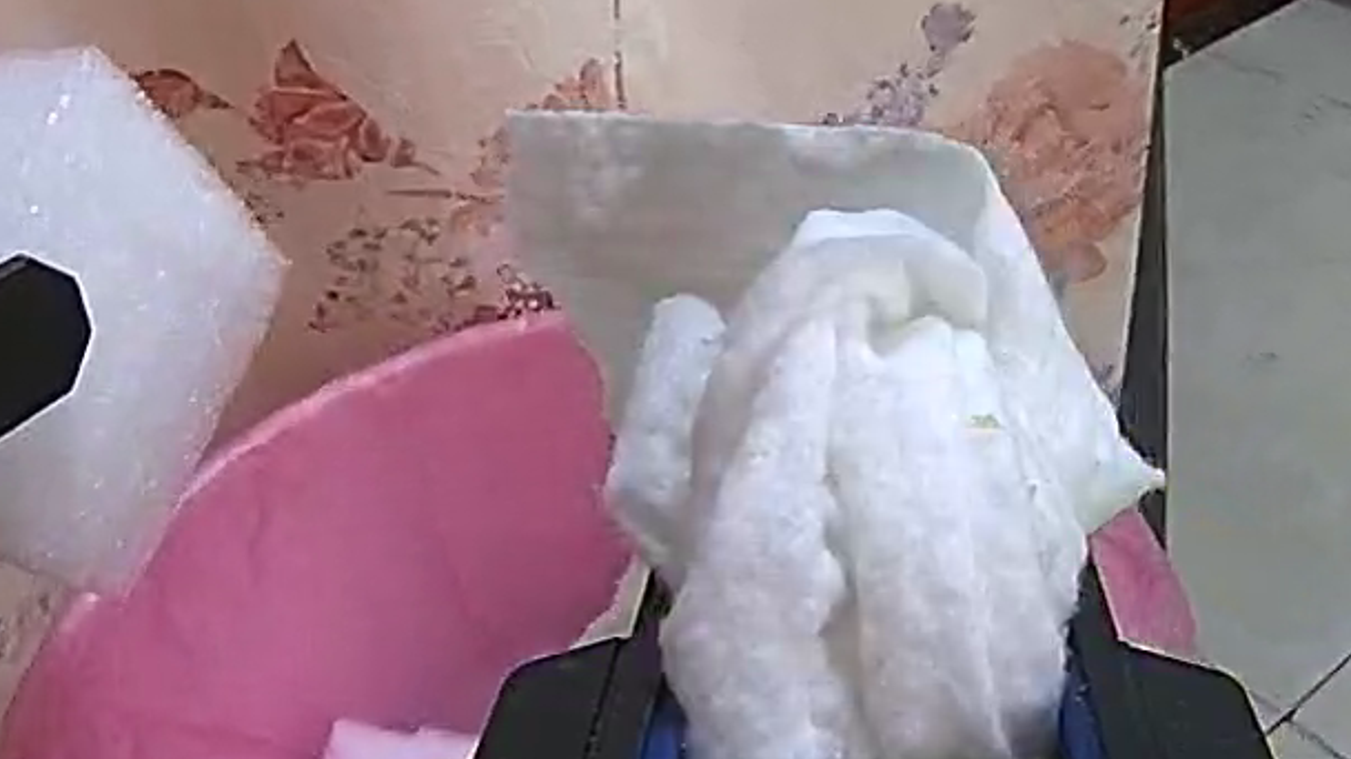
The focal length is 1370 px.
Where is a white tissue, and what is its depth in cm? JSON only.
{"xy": [872, 453], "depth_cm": 9.9}
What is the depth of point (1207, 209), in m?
1.577
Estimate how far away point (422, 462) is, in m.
0.339
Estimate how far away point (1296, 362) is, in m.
1.327
